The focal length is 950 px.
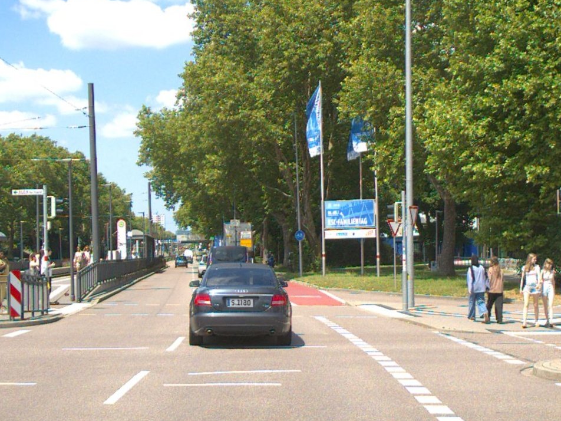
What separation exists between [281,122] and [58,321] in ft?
152

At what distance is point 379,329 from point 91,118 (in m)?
25.7

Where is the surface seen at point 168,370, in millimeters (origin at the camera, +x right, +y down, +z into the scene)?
(-1532, 2081, 12917)

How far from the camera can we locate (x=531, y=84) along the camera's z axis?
1356 inches

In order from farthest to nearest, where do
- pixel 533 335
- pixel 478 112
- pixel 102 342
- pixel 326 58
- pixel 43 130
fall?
pixel 326 58 > pixel 43 130 > pixel 478 112 > pixel 533 335 > pixel 102 342

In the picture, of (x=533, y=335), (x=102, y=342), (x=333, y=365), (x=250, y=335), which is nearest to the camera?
(x=333, y=365)

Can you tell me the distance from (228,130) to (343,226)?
952 centimetres

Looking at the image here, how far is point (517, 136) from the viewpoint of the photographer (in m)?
35.7

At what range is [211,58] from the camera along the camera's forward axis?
63.1 m

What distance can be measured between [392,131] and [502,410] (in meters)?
38.9

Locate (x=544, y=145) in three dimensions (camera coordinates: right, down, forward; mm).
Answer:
(9981, -2323, 36099)

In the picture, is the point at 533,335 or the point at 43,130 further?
the point at 43,130

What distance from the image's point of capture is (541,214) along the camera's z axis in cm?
3843

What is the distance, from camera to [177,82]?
6567 centimetres

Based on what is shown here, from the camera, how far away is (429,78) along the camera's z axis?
162 ft

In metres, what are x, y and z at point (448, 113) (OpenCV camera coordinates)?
(6.92, -3.82, 39.50)

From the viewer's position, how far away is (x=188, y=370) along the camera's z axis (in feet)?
42.7

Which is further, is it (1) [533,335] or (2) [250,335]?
(1) [533,335]

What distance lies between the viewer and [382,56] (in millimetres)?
50008

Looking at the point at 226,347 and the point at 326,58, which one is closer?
the point at 226,347

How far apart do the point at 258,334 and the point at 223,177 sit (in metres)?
49.7

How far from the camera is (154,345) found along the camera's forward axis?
1667 centimetres

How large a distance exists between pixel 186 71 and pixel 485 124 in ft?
106
